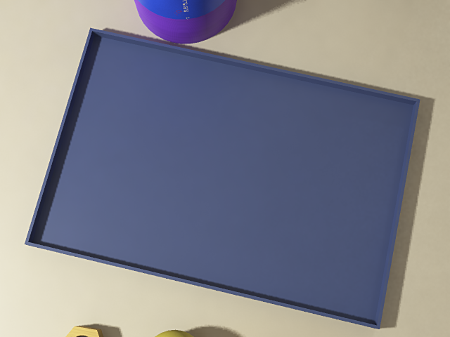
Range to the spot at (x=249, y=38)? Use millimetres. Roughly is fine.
455

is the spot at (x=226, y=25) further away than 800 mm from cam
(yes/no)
No.

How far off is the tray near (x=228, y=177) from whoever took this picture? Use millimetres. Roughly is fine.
429

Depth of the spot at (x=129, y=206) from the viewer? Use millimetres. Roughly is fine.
425

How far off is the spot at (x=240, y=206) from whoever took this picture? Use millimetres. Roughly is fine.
424

